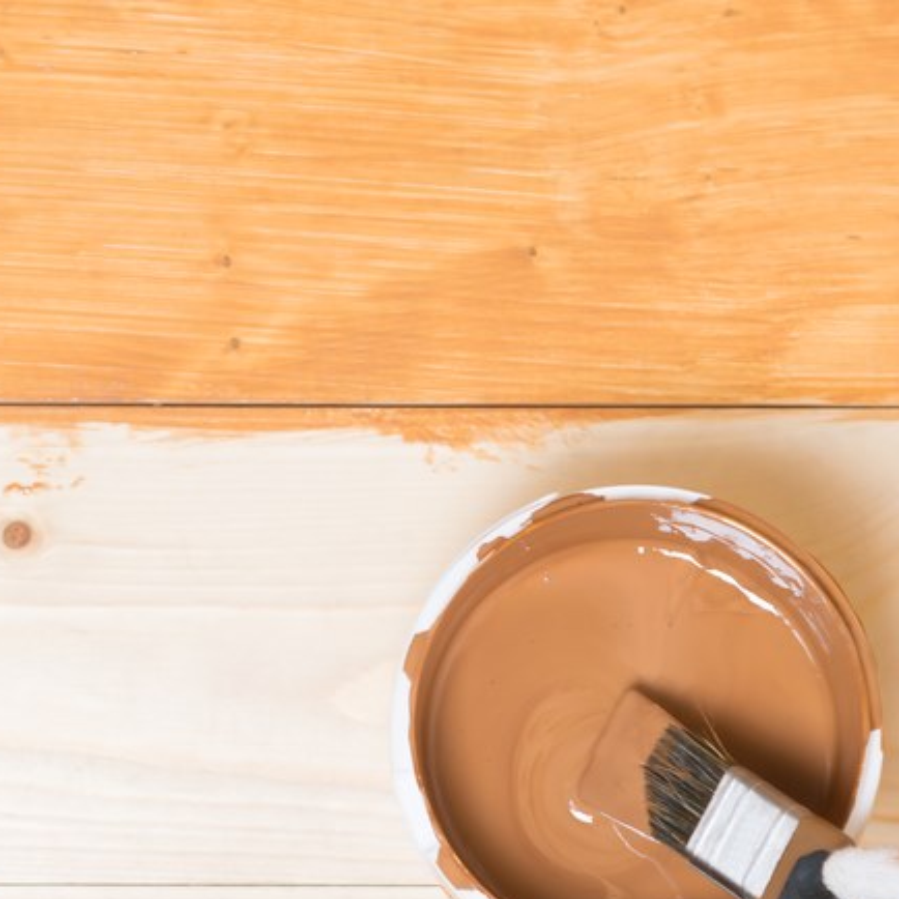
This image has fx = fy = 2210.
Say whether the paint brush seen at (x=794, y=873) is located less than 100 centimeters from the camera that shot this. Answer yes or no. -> Yes.
